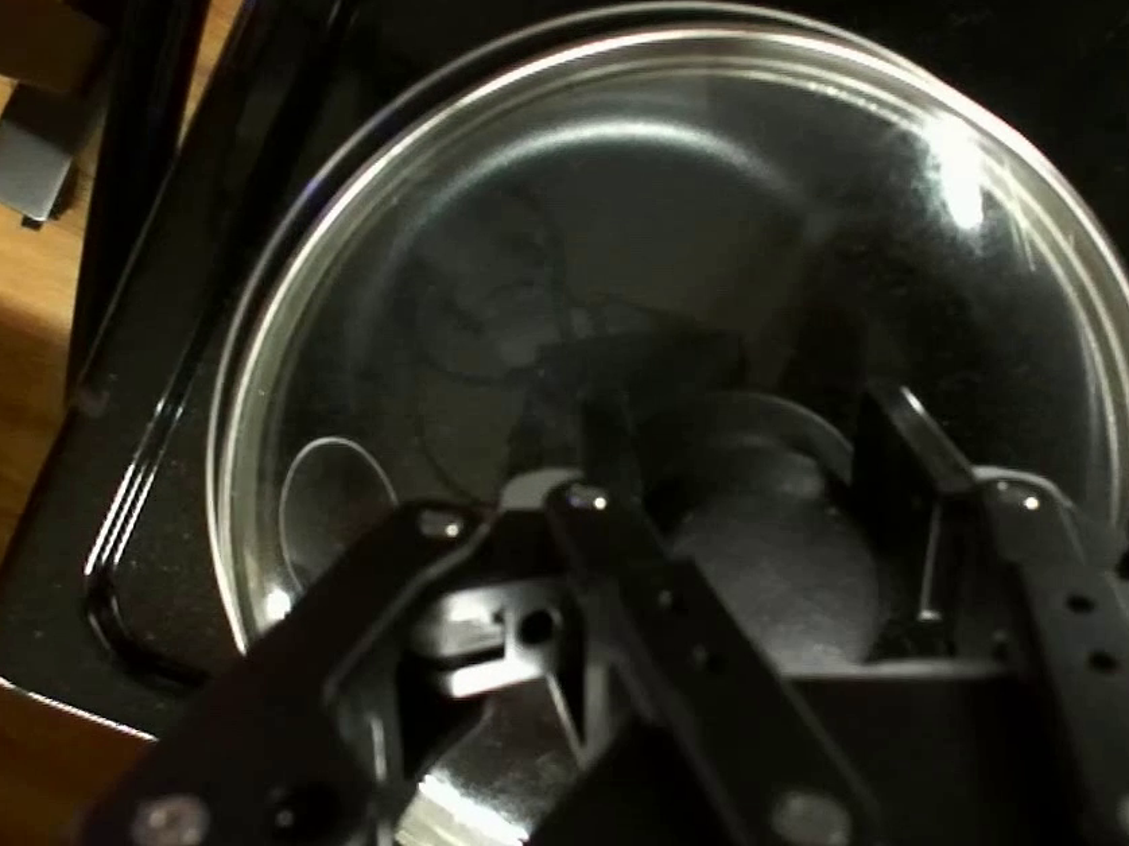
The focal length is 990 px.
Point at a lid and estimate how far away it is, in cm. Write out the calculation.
Pixel: (701, 210)
Endpoints: (230, 355), (1103, 236)
Size in pixels = √((1103 - 230)² + (355 - 236)²) = 881 px
Actual size ≈ 16.7 cm
Depth = focal length · actual size / size in pixels = 990 · 16.7 / 881 = 18.8 cm
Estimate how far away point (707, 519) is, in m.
0.146
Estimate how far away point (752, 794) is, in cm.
7.2
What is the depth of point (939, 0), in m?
0.297
